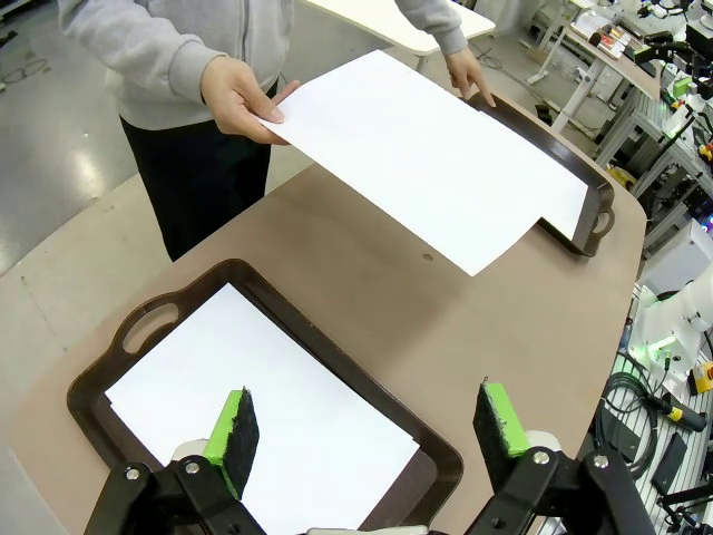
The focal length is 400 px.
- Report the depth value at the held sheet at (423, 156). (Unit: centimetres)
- 41.9 cm
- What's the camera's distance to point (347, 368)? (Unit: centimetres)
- 45.8 cm
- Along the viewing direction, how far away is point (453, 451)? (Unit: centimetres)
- 42.0 cm
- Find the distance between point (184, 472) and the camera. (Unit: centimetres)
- 8.8 cm
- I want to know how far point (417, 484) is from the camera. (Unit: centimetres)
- 41.6 cm
